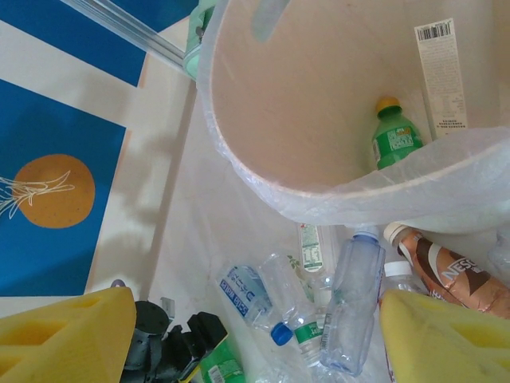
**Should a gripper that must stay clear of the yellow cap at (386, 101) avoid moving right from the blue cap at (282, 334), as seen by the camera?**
Yes.

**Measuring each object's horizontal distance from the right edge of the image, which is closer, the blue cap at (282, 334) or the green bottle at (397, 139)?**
The green bottle.

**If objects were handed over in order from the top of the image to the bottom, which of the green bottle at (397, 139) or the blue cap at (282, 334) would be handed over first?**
The green bottle.

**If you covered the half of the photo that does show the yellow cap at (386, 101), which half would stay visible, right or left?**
Left.

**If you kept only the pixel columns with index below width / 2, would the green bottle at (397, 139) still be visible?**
No.

